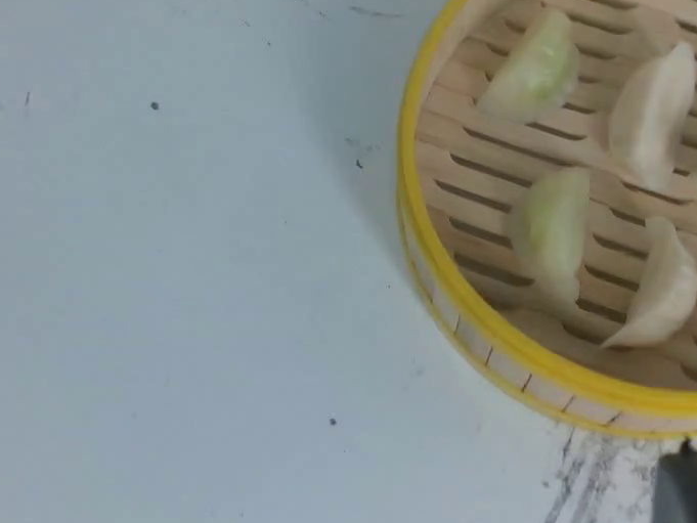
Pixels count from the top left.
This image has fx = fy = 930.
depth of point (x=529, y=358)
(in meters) 0.341 meters.
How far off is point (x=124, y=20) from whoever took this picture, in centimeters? 47.7 centimeters.
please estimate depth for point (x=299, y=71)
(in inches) 18.1 inches.
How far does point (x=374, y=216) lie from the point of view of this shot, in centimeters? 43.1 centimeters.
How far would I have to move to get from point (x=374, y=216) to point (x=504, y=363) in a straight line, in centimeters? 10.2 centimeters.
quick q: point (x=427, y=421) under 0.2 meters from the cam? No.
